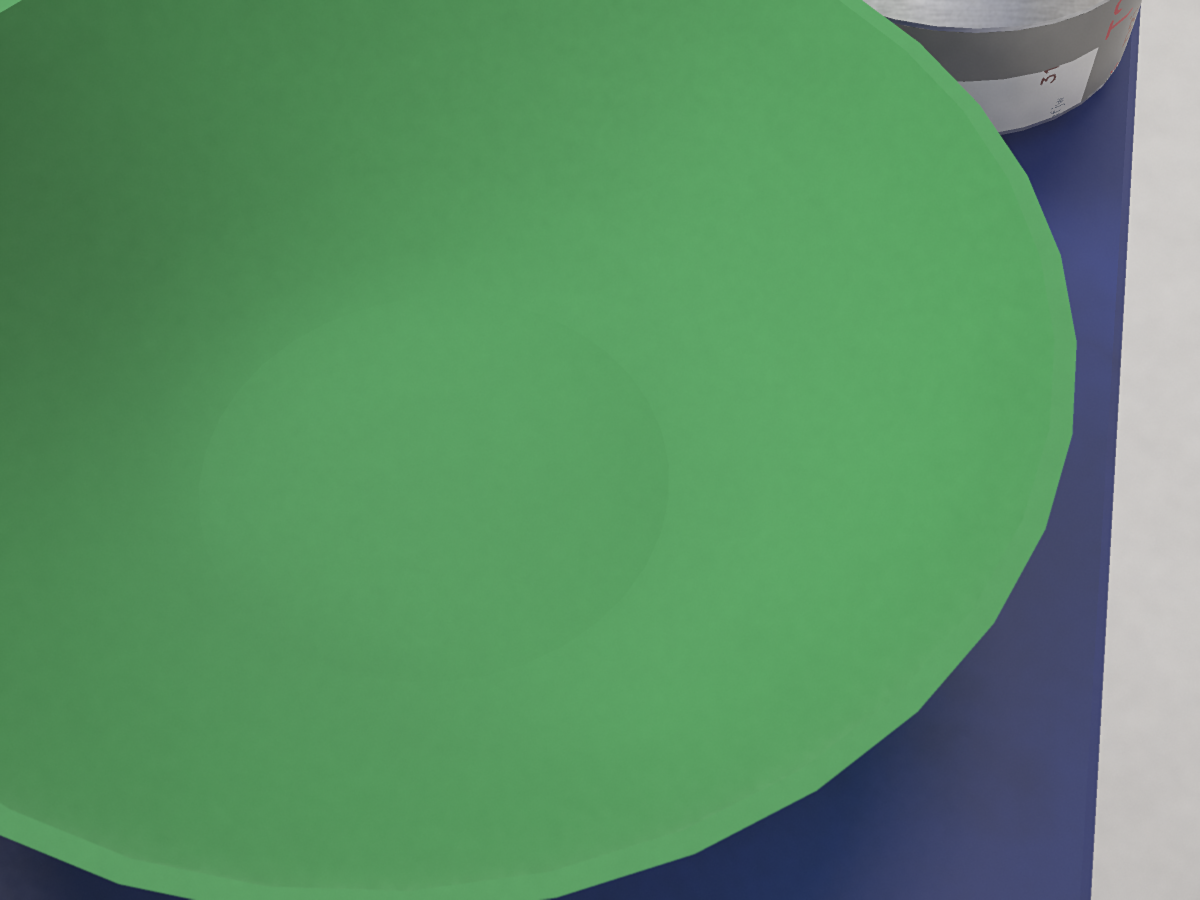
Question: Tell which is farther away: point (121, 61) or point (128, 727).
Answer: point (121, 61)

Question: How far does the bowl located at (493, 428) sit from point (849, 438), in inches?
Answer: roughly 2.3 in

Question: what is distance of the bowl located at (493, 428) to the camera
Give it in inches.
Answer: roughly 11.0 in

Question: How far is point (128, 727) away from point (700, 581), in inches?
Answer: roughly 3.4 in

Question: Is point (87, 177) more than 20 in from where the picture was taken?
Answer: no

